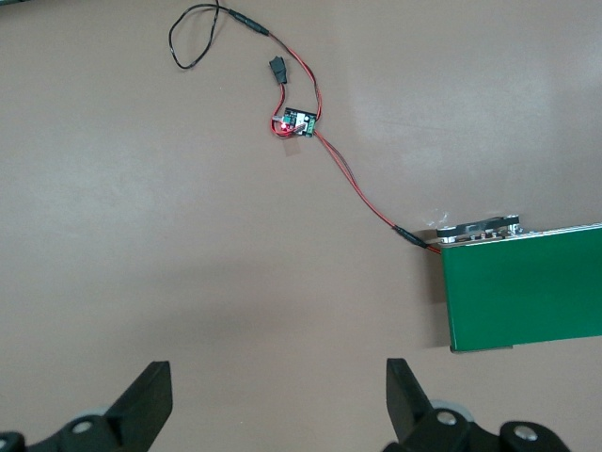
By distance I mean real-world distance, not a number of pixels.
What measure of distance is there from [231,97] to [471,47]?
363 mm

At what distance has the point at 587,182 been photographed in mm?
537

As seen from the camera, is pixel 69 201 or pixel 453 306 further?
pixel 69 201

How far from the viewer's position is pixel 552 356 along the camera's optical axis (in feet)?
1.87

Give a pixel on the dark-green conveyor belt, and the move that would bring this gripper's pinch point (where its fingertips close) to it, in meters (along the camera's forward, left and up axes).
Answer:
[527,291], offset (0.328, -0.314, -0.021)

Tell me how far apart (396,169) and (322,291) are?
0.732 feet

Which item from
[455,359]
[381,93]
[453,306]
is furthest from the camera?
[455,359]

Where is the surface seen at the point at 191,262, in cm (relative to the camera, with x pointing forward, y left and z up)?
(59.4, 18.4, -5.2)

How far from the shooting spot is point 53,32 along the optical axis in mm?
568

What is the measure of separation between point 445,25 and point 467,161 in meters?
0.20

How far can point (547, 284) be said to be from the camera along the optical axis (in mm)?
489

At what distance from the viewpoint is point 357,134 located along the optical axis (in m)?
0.55

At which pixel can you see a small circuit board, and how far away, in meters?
(296,122), 0.548 meters

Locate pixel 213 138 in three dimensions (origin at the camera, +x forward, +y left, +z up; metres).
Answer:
(0.570, 0.142, 0.143)

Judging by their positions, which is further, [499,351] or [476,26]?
[499,351]

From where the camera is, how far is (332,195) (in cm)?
56.6

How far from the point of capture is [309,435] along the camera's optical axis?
0.61 meters

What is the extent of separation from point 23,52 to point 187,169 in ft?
1.05

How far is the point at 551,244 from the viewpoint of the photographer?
48.4cm
